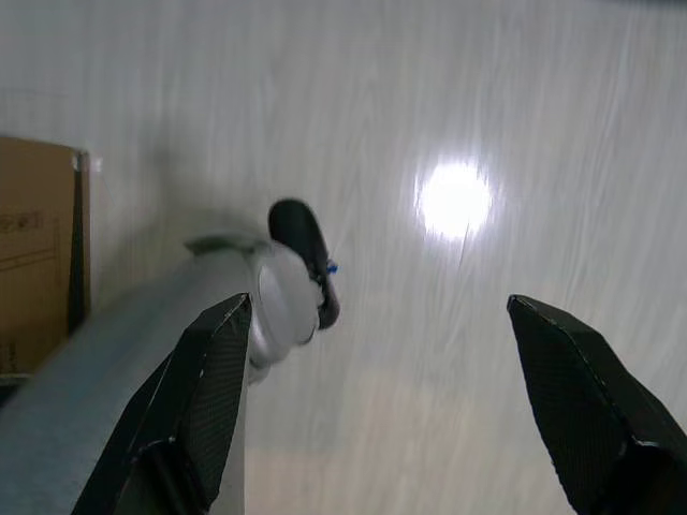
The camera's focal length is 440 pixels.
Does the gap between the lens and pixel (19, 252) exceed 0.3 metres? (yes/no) yes
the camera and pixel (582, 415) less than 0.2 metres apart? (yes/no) yes
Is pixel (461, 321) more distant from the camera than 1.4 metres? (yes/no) no
